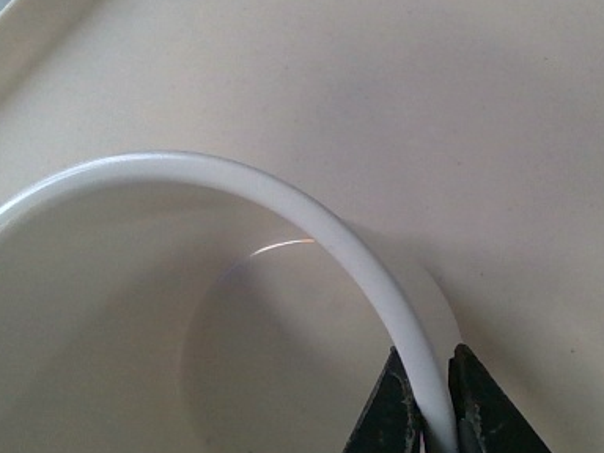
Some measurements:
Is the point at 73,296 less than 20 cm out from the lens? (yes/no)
yes
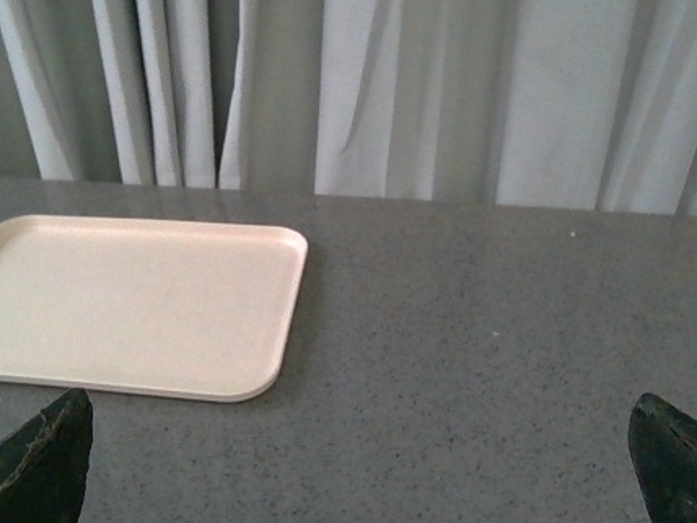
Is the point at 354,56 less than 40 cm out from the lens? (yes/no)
no
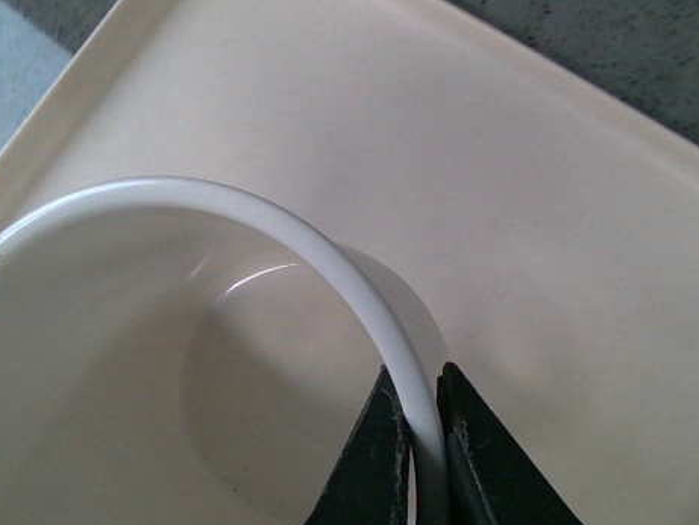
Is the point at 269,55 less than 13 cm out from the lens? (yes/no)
no
